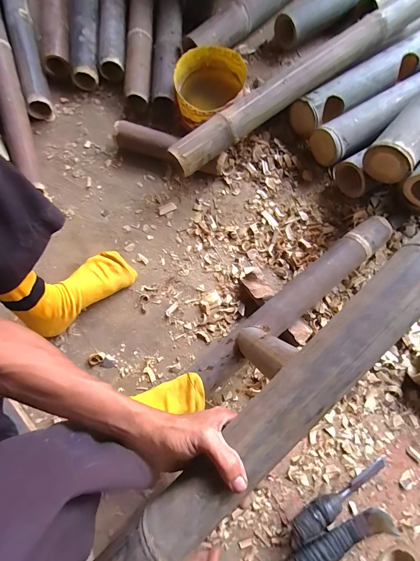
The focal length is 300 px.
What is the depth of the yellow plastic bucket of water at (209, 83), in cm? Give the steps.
Endpoints: (195, 47), (195, 128)
Real size ≈ 17.5 cm
Size in pixels = 128 − 47 = 81 px
Distance = focal length × real size / size in pixels = 300 × 17.5 / 81 = 64.8 cm
